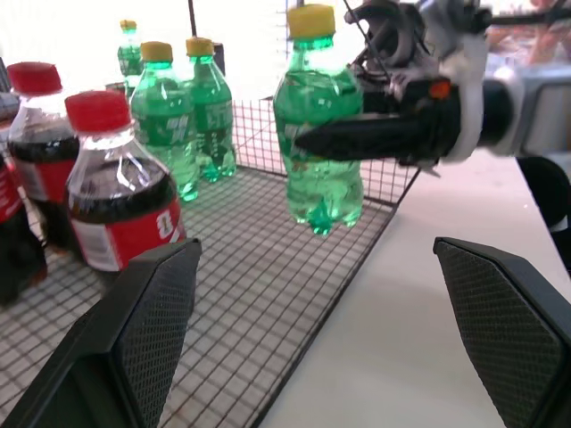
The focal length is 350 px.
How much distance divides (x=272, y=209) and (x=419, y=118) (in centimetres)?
20.3

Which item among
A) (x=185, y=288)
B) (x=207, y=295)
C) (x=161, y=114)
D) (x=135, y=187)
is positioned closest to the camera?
(x=185, y=288)

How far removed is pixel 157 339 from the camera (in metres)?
0.071

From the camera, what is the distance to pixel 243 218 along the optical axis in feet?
1.226

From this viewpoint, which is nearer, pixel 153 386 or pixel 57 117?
pixel 153 386

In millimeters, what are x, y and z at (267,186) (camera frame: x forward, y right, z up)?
(434, -22, 36)

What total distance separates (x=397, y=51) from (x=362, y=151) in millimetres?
96

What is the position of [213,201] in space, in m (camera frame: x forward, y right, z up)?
(0.404, -0.082, 0.016)

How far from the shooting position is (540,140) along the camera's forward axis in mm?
231

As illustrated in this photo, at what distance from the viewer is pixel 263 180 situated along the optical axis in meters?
0.448

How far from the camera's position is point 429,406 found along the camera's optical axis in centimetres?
20.4

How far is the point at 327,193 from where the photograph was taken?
0.261 metres

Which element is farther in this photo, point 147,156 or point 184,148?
point 184,148

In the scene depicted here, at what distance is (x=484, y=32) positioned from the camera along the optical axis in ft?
0.698

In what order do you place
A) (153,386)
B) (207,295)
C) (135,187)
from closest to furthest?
(153,386) → (135,187) → (207,295)

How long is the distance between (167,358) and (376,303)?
224 mm

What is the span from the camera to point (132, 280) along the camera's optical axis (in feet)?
0.235

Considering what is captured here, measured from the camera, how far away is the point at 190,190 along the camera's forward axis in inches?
15.32

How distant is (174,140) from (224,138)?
83 mm

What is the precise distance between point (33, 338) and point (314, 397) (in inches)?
7.74

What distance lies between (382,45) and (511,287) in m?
0.253

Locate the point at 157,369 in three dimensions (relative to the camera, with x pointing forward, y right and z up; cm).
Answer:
(7.1, -2.6, -3.1)

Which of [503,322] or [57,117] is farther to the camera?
[57,117]
